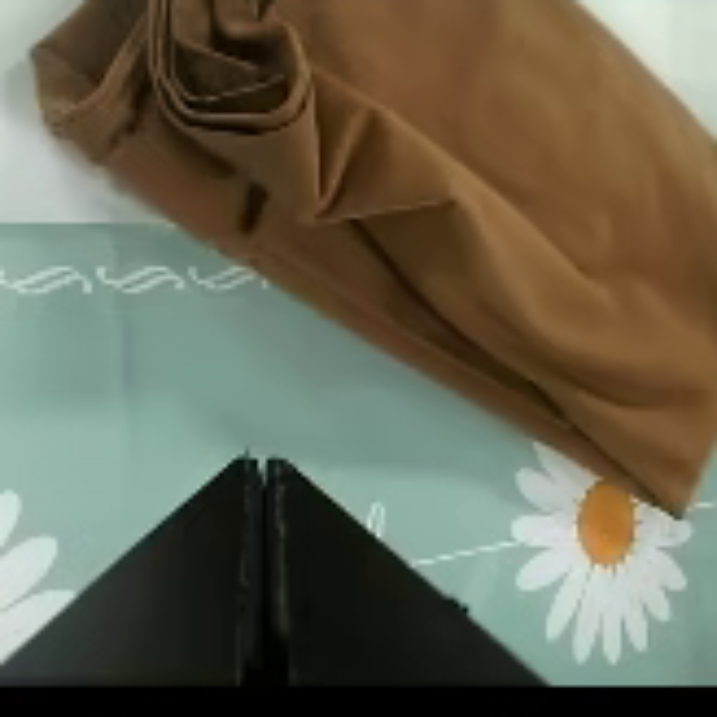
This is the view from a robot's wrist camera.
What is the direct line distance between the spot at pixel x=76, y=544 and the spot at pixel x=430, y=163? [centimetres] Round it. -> 18 centimetres
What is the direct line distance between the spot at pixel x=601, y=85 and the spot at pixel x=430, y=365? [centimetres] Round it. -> 16 centimetres
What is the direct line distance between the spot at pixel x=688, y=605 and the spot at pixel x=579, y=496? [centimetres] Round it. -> 9 centimetres
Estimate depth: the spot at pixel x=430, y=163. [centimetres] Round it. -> 38 centimetres
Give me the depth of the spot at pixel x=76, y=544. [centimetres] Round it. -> 34 centimetres
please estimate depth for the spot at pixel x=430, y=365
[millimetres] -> 426 millimetres
